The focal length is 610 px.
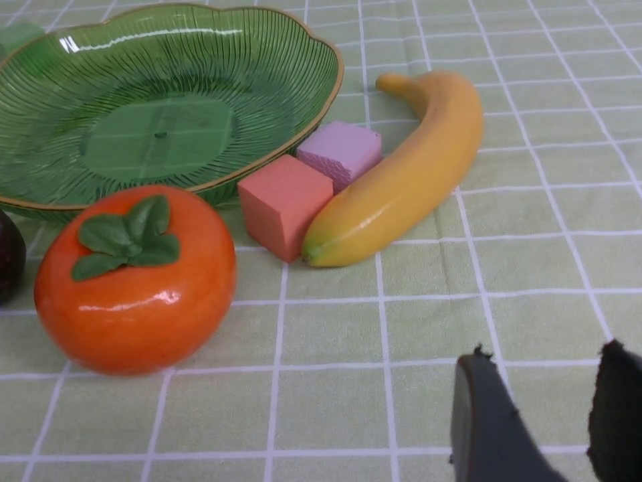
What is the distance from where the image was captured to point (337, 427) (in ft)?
0.781

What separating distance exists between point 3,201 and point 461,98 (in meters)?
0.258

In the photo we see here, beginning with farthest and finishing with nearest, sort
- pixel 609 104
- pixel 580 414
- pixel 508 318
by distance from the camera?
pixel 609 104 > pixel 508 318 > pixel 580 414

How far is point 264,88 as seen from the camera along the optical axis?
43.2 centimetres

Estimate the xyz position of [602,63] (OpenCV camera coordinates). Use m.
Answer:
(0.194, -0.122, 0.428)

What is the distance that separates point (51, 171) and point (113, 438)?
0.657ft

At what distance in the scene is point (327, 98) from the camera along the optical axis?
1.155ft

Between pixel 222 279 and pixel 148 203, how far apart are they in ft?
0.150

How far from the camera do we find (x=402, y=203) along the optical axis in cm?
29.9

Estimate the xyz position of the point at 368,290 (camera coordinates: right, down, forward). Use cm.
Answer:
(2.3, 2.4, 29.0)

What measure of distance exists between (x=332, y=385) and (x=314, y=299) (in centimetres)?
4.9

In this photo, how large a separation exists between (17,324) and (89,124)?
0.582 ft

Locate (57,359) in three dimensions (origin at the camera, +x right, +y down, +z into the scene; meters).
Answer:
(-0.120, 0.054, 0.273)

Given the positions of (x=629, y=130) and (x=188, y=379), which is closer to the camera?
(x=188, y=379)

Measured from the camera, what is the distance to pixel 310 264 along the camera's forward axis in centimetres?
29.4

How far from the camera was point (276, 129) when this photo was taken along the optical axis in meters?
0.392

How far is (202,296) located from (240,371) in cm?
4.3

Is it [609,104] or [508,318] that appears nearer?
[508,318]

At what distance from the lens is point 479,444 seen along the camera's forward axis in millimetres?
84

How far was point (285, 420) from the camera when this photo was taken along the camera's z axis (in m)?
0.242

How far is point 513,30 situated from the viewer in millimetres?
479

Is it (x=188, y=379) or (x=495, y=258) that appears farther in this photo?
(x=495, y=258)

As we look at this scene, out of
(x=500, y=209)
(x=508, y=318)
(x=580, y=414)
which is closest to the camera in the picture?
(x=580, y=414)
